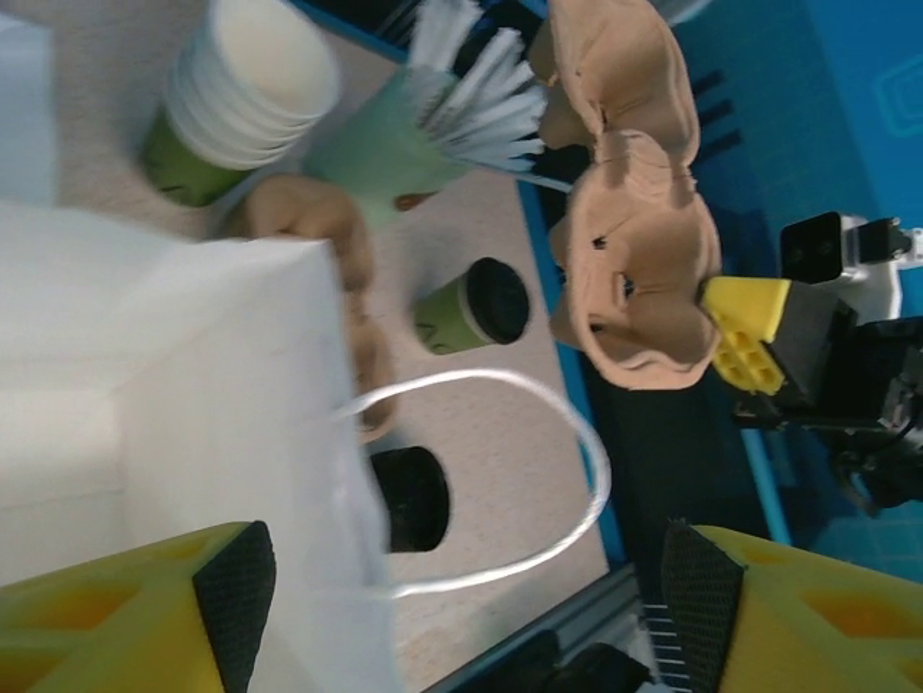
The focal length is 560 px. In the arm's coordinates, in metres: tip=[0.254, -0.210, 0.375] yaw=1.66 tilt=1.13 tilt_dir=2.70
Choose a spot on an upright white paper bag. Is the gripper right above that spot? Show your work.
Upright white paper bag: pixel (144, 376)
Where the gripper would land: (10, 577)
Gap right in the image ≈ 0.027 m
Gap up in the image ≈ 0.118 m
Image right, in the arm's axes = (cos(yaw), sin(yaw)) = (cos(1.66), sin(1.66)) = (-0.089, 0.996)
Image up, in the arm's axes = (-sin(yaw), cos(yaw)) = (-0.996, -0.089)
Move = gap right · image right + gap up · image up = 0.027 · (-0.089, 0.996) + 0.118 · (-0.996, -0.089) = (-0.120, 0.016) m
Target = tip + move = (0.254, -0.210) + (-0.120, 0.016) = (0.134, -0.194) m
Length of the move = √((-0.120)² + 0.016²) = 0.121 m
Lined up (within 0.02 m)? 0.121 ≥ 0.02, so no
